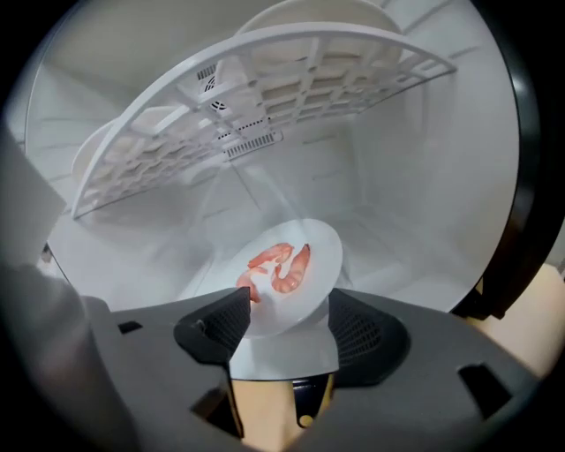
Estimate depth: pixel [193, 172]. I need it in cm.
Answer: about 18.8 cm
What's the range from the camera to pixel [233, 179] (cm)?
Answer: about 20.0 cm
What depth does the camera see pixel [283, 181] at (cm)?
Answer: about 20.6 cm
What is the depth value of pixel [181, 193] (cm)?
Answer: about 19.8 cm
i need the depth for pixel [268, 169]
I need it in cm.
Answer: about 19.8 cm
